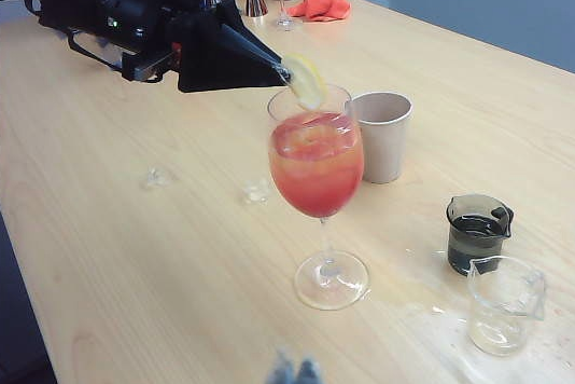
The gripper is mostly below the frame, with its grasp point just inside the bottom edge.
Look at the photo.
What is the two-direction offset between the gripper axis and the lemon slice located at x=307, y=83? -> 2.5 cm to the left, 5.5 cm down
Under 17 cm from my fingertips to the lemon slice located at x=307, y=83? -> no
